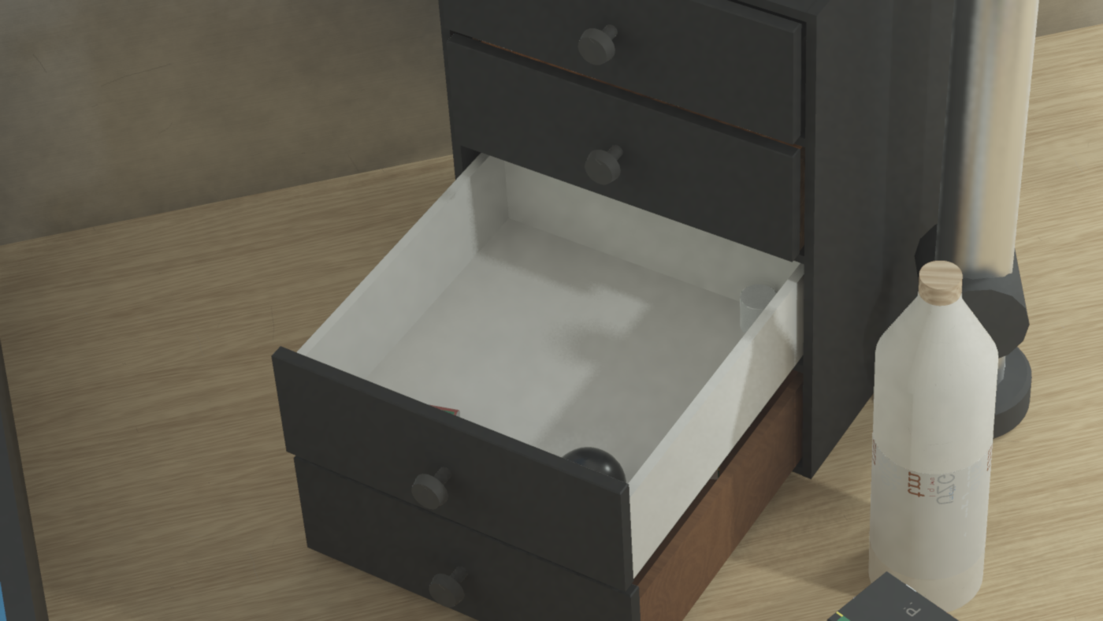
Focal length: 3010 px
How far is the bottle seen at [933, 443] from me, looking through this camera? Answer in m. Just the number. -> 2.17
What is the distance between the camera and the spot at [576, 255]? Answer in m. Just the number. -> 2.43
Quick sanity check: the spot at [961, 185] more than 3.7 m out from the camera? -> No.
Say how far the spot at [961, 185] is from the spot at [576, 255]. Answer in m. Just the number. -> 0.33
